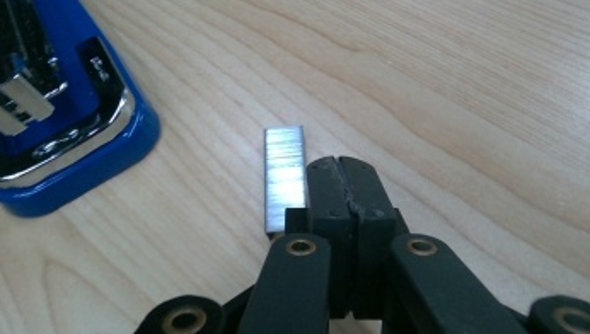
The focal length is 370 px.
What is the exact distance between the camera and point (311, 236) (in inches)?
2.89

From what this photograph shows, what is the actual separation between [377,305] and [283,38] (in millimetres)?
115

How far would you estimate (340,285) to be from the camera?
0.08 meters

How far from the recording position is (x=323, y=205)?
0.08 metres

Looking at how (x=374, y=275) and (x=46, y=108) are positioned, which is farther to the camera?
(x=46, y=108)

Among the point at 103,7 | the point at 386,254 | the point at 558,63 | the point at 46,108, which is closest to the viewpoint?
the point at 386,254

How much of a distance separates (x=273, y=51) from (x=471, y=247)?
4.05 inches

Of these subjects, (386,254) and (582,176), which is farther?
(582,176)

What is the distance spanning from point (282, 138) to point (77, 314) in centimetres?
7.9

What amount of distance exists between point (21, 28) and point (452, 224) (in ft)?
0.52

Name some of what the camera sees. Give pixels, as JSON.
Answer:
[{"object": "stapler", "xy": [50, 101]}]

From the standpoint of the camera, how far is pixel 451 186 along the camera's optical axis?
11.2 cm

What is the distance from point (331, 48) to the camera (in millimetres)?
148

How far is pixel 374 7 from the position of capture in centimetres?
15.7

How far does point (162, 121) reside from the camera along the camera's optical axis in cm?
14.0

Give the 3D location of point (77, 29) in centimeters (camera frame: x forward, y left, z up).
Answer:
(15.5, 8.9, 5.6)

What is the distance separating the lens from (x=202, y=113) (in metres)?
0.14

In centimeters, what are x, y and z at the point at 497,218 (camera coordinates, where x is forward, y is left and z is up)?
(10.5, -5.9, -1.5)
